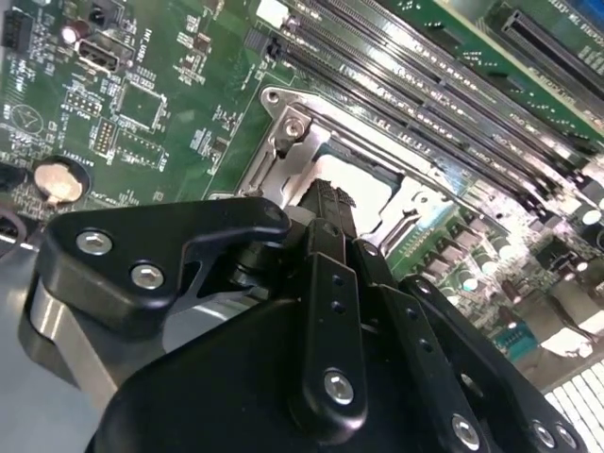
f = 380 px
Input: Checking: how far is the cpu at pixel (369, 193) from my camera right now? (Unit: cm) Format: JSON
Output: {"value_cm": 16.9}
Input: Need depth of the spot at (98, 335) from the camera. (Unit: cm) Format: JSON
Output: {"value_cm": 6.6}
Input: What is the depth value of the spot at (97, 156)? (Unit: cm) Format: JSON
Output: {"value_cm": 16.4}
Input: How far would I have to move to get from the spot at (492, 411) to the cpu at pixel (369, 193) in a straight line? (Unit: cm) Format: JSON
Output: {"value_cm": 10.2}
